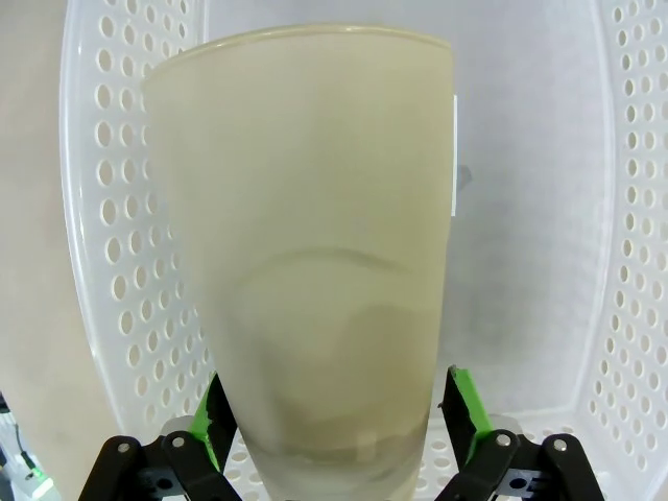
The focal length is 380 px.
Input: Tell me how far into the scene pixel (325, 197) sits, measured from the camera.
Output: About 0.065 m from the camera.
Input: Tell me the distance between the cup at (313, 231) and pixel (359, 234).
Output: It comes to 0.008 m.
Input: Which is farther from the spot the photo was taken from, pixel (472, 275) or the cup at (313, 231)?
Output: Pixel (472, 275) lies farther out.
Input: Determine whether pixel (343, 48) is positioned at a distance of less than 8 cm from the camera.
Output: yes
